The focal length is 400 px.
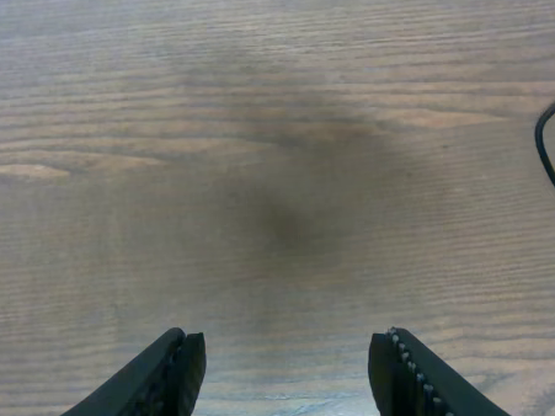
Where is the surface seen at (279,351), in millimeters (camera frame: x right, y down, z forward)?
(2, 93, 258)

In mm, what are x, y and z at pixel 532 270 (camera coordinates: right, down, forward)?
(176, 43, 268)

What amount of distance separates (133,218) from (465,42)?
30.8 centimetres

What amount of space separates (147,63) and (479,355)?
336 millimetres

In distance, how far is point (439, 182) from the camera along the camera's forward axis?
0.29 m

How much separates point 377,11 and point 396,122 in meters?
0.11

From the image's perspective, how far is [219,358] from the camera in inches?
10.16

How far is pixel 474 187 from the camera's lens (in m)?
0.29

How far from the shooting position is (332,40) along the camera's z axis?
34.2 centimetres

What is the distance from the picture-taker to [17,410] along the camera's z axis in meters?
0.25

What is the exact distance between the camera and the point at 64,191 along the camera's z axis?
0.994 feet

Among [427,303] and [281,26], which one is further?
[281,26]

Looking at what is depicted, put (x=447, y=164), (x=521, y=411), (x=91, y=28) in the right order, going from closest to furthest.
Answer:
1. (x=521, y=411)
2. (x=447, y=164)
3. (x=91, y=28)

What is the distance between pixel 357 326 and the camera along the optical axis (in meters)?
0.26

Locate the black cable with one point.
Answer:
(550,163)

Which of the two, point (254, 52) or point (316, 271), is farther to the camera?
point (254, 52)

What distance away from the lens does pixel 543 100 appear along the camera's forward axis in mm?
314

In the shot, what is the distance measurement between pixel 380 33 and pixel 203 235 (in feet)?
0.75
